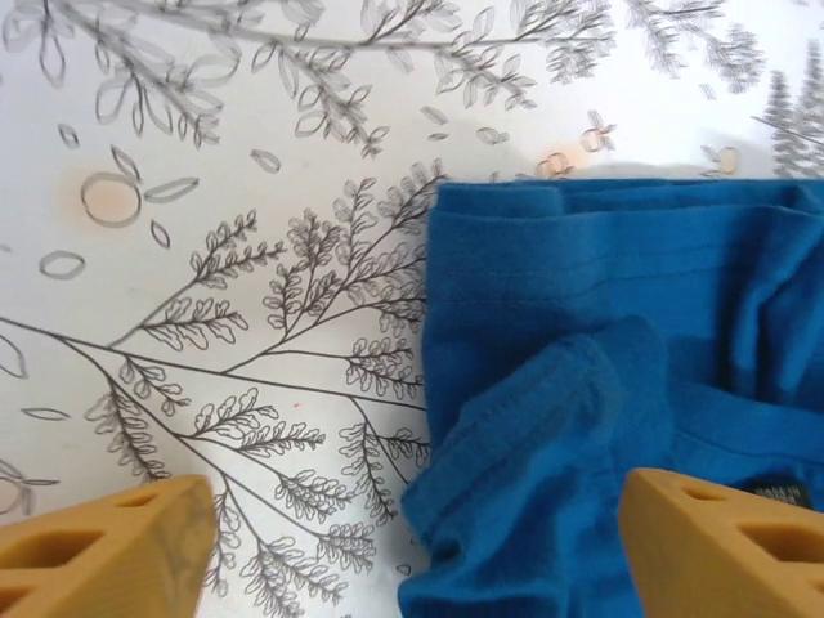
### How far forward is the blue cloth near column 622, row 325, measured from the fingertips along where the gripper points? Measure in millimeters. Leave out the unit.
33

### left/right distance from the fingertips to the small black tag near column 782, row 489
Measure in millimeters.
96 right

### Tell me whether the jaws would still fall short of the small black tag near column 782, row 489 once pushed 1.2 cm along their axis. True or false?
True

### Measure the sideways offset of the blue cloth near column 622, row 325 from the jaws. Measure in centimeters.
4.7 right

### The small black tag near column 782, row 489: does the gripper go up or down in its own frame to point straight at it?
down

